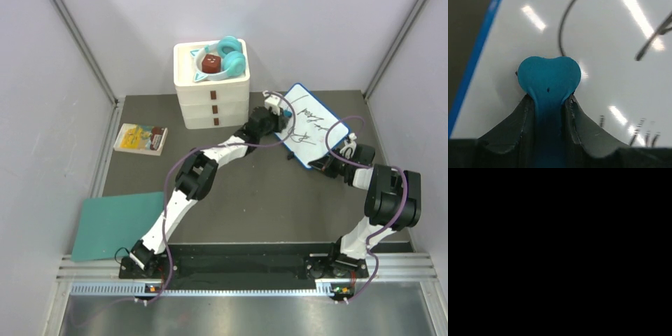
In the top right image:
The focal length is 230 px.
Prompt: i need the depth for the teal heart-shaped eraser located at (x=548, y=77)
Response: 5.2 inches

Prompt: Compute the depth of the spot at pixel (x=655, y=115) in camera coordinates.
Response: 6.5 inches

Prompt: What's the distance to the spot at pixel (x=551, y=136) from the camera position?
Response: 5.1 inches

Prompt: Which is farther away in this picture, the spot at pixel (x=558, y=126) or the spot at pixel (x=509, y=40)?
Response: The spot at pixel (x=509, y=40)

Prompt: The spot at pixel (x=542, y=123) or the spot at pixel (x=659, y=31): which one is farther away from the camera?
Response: The spot at pixel (x=659, y=31)

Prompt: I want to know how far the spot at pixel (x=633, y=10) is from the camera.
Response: 6.1 inches

